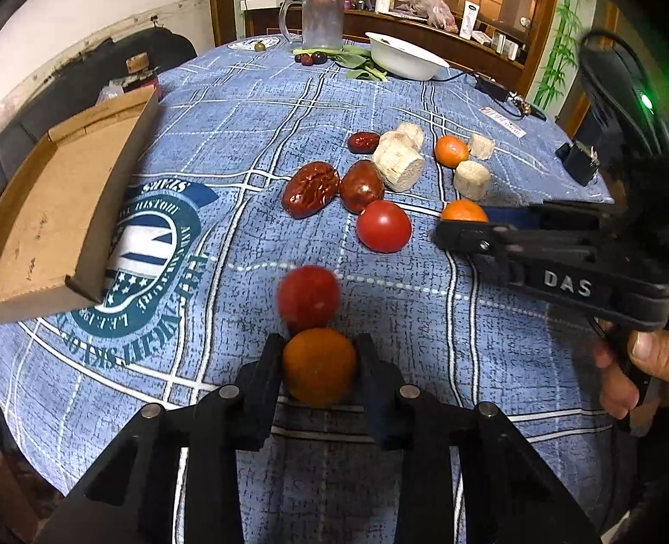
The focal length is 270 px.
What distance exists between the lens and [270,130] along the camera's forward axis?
22.0cm

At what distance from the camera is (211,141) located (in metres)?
0.211

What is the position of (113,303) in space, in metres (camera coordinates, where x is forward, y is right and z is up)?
(0.123, -0.138, -0.020)

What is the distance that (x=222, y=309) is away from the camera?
0.417 feet

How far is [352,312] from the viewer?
0.447 feet

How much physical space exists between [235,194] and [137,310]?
10.2 centimetres

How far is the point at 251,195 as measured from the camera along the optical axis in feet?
0.563

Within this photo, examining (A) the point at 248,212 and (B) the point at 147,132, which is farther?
(B) the point at 147,132

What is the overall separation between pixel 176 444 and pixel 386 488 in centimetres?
9.1

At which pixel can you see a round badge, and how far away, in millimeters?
(146,266), 139 millimeters

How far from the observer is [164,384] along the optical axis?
0.106 meters

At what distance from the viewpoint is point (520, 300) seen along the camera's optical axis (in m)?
0.148

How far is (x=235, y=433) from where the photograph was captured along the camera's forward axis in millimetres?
64

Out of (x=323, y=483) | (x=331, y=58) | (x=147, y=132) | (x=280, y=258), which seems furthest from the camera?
(x=331, y=58)

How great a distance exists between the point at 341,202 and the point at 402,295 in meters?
0.074

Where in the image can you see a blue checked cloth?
[245,101]

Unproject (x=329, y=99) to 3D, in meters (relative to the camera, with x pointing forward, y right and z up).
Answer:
(0.272, -0.003, 0.206)

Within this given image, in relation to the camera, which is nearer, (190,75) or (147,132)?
(147,132)

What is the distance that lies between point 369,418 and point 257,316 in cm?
7.6
